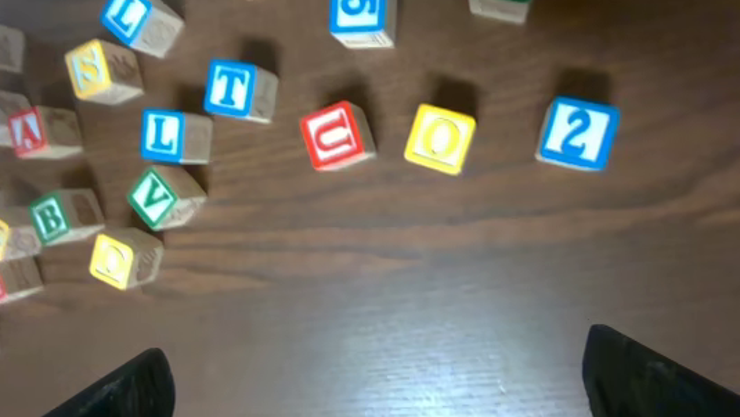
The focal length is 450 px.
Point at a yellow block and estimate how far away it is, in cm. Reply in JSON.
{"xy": [443, 129], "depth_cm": 22.9}
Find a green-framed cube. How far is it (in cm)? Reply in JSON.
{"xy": [166, 196], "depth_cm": 27.6}
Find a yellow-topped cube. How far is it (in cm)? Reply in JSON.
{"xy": [101, 63], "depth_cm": 28.1}
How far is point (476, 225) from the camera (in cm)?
25.8
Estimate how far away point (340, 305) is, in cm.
28.3
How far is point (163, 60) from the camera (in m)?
0.304
